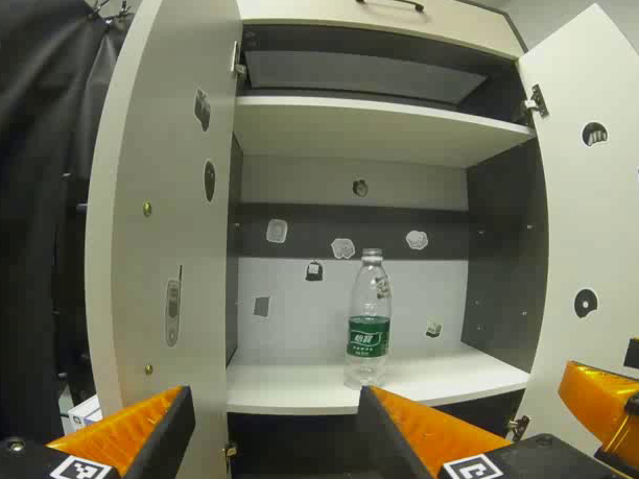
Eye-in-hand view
Camera distance of point (264, 198)? Roughly is fine. Don't use digits.
sixty-four centimetres
Camera distance of point (360, 302)? Roughly is fine. Don't use digits.
forty-five centimetres
Camera distance of point (38, 136)? Roughly is fine. Don't use digits.
forty-eight centimetres
Camera distance of point (270, 420)? Roughly is fine. Don't use digits.
fifty-nine centimetres
Camera distance of point (329, 406)? Roughly is fine. Don't use digits.
thirty-seven centimetres
